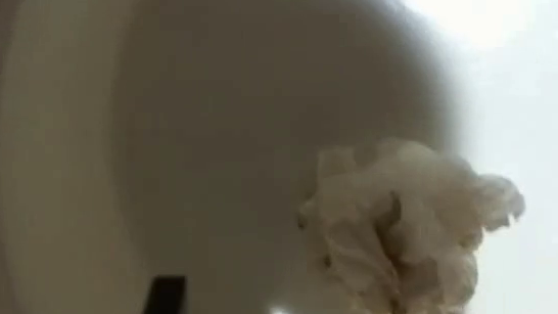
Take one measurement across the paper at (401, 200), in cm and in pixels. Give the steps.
Actual span ≈ 5.6 cm
Opposite edges: (364, 144), (468, 300)
Span in pixels = √((468 - 364)² + (300 - 144)²) = 187 px
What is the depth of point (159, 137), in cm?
22.6
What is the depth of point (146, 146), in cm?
22.6
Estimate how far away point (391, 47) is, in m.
0.224
